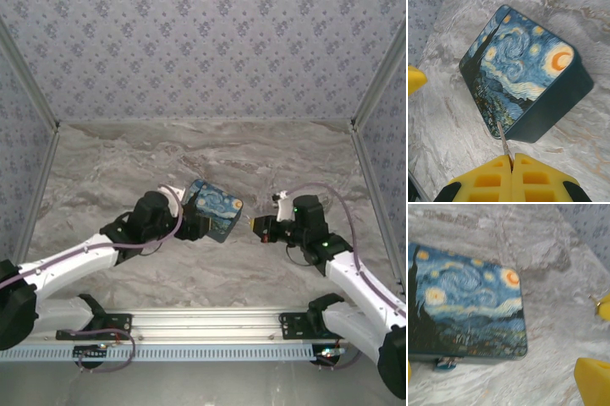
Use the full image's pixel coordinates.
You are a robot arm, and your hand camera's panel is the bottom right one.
The side of the gripper that the starry-night print box at x=450, y=296 is on is the left.
The remaining forward travel before the fingers are even with the starry-night print box at x=450, y=296 is 0.102 m.
The forward offset of the tiny teal padlock at x=446, y=363 from the gripper's fingertips along the gripper's pointing direction is 0.071 m.
I need to move sideways to line up with the tiny teal padlock at x=446, y=363, and the move is 0.051 m left.
